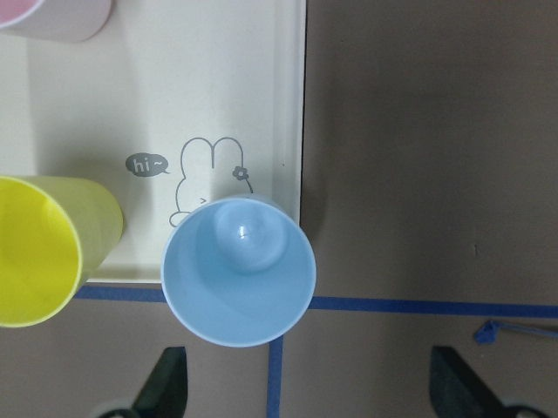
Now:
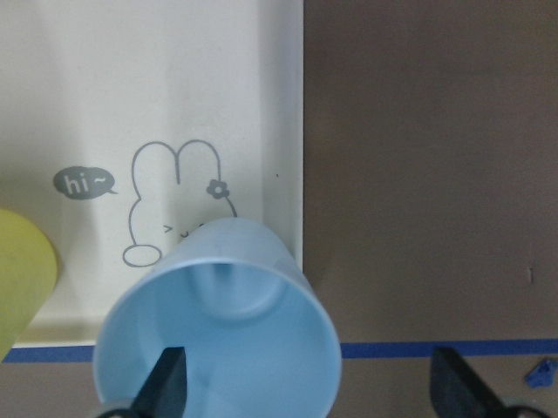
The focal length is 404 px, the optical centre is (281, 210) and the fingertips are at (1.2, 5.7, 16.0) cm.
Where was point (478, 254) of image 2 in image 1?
[434, 232]
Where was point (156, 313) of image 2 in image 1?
[194, 253]
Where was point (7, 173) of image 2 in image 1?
[94, 156]
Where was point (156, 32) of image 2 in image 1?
[204, 62]
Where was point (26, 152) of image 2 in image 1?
[108, 141]
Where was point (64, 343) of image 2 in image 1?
[124, 281]
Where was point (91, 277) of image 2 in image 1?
[145, 234]
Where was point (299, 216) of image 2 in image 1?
[297, 193]
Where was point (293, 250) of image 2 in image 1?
[292, 217]
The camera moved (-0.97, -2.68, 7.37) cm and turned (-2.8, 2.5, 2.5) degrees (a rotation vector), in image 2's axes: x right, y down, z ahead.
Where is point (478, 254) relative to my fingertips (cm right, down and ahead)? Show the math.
In image 1: (434, 232)
Lens distortion: small
With the camera's turn undone = (434, 232) rotated by (2.8, -2.5, -2.5) degrees = (414, 206)
Disparity in x = 414 − 478 = -64 px
Pixels from centre = 414 − 281 = 133 px
Depth = (focal length × move right − pixels from centre × move ahead) / disparity = (404 × (-0.97) − 133 × 7.37) / (-64) = (-391.88 − 980.21) / (-64) = -1372.09 / (-64) = 21.4 cm
Right of the camera = (x − centre x) × depth / focal length = (478 − 281) × 21.4 / 404 = 10.4 cm
Down from the camera = (y − centre y) × depth / focal length = (254 − 210) × 21.4 / 404 = 2.3 cm
From the fingertips = (right, down, depth) − fingertips = (10.4, 2.3, 21.4) − (1.2, 5.7, 16.0) = (9.2, -3.4, 5.4) cm
Between the fingers? no
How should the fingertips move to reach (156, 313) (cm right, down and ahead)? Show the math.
In image 1: (194, 253)
Lens distortion: small
With the camera's turn undone = (194, 253) rotated by (2.8, -2.5, -2.5) degrees = (177, 238)
Disparity in y = 238 − 313 = -75 px
Pixels from centre = 238 − 210 = 28 px
Depth = (focal length × move down − pixels from centre × move ahead) / disparity = (404 × (-2.68) − 28 × 7.37) / (-75) = (-1082.72 − 206.36) / (-75) = -1289.08 / (-75) = 17.2 cm
Right of the camera = (x − centre x) × depth / focal length = (156 − 281) × 17.2 / 404 = -5.3 cm
Down from the camera = (y − centre y) × depth / focal length = (313 − 210) × 17.2 / 404 = 4.4 cm
From the fingertips = (right, down, depth) − fingertips = (-5.3, 4.4, 17.2) − (1.2, 5.7, 16.0) = (-6.5, -1.3, 1.2) cm
Between the fingers? no
